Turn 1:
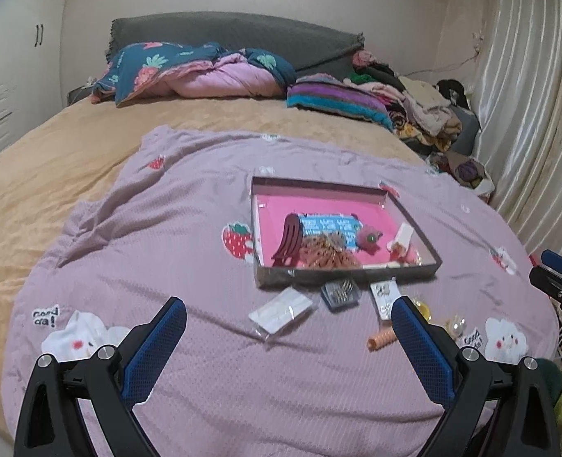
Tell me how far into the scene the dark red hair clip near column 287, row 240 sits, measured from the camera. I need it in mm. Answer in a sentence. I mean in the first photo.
The camera is separated from the dark red hair clip near column 287, row 240 by 373 millimeters.
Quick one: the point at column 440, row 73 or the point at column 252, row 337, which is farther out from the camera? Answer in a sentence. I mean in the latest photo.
Measured from the camera, the farther of the point at column 252, row 337 and the point at column 440, row 73 is the point at column 440, row 73.
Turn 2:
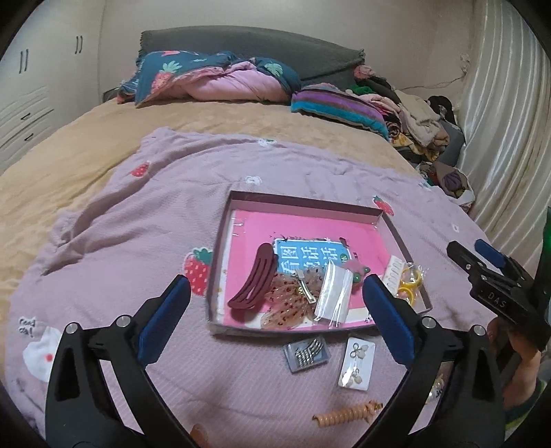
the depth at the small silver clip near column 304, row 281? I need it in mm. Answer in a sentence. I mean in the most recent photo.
From the lens, the small silver clip near column 304, row 281 is about 253 millimeters away.
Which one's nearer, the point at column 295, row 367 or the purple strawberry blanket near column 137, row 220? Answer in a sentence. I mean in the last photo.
Comparing the point at column 295, row 367 with the purple strawberry blanket near column 137, row 220, the nearer to the camera is the point at column 295, row 367.
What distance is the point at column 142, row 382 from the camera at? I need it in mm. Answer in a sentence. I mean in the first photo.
The z-distance from the camera to the point at column 142, row 382 is 62 millimeters.
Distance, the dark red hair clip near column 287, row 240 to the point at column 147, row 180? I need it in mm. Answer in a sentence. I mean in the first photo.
The real-world distance between the dark red hair clip near column 287, row 240 and the point at column 147, row 180 is approximately 289 millimeters.
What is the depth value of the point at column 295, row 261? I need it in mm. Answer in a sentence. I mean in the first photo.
The camera sees the point at column 295, row 261 at a depth of 344 millimeters.
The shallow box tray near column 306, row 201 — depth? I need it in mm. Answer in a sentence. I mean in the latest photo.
The shallow box tray near column 306, row 201 has a depth from the camera of 372 millimeters.
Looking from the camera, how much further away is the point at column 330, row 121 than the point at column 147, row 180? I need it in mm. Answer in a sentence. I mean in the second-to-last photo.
Seen from the camera, the point at column 330, row 121 lies further off than the point at column 147, row 180 by about 666 millimeters.
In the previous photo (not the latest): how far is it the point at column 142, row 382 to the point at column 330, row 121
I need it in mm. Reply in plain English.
Straight-line distance, the point at column 142, row 382 to the point at column 330, row 121: 1198 millimeters.
